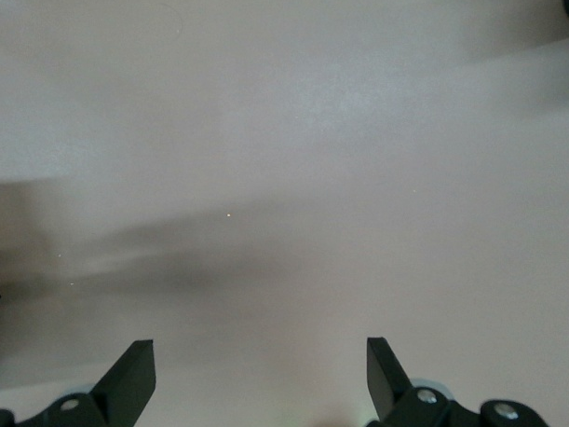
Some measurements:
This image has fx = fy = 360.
Which one is more in the foreground, the surface at (x=156, y=80) or the surface at (x=311, y=404)?
Comparing the surface at (x=156, y=80) and the surface at (x=311, y=404), the smaller distance from the camera belongs to the surface at (x=156, y=80).
Along the viewing direction, how far away is the surface at (x=107, y=133) (cm)? No need to be exact.
The estimated depth of the surface at (x=107, y=133) from the camera is 60 cm.
distance from camera to the surface at (x=216, y=325) (cm)? No need to be exact.
Measured from the camera, the surface at (x=216, y=325) is 66 cm away.
Could you figure out which of the surface at (x=348, y=377) and the surface at (x=348, y=26) is farther away?
As for the surface at (x=348, y=377) and the surface at (x=348, y=26), the farther away is the surface at (x=348, y=377).
does the surface at (x=321, y=127) exceed 74 cm in distance from the camera
No
